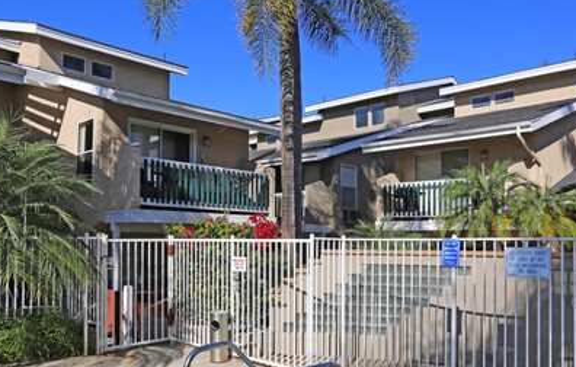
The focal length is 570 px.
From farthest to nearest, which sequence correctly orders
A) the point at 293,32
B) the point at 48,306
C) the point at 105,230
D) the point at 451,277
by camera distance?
the point at 105,230
the point at 293,32
the point at 48,306
the point at 451,277

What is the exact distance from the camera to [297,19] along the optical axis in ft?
44.2

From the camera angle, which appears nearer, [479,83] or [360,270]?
[360,270]

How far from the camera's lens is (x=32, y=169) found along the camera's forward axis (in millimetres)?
9199

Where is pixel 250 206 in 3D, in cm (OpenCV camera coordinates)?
(-113, 70, 1738)

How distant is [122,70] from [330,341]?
15363mm

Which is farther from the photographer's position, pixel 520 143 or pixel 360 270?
pixel 520 143

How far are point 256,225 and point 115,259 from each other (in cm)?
394

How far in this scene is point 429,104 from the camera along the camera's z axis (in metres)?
25.9

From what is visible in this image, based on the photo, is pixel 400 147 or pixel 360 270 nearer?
pixel 360 270

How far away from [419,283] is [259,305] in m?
2.79

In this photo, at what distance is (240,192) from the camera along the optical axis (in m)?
17.1

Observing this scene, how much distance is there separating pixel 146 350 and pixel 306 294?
11.7 ft

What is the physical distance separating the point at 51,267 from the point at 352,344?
14.8 feet

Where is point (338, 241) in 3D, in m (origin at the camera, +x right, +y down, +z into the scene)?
(0.74, 0.85, 8.31)

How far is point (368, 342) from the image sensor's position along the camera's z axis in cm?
842

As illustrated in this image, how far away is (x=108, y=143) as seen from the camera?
1525 cm

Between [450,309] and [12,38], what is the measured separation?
1697 cm

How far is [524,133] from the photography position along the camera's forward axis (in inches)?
673

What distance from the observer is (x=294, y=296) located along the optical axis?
8.79 meters

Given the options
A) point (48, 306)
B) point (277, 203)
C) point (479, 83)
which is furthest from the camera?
point (479, 83)

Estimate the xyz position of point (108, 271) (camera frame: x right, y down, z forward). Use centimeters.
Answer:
(-322, 158, 1010)

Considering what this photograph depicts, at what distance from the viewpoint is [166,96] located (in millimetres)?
22127
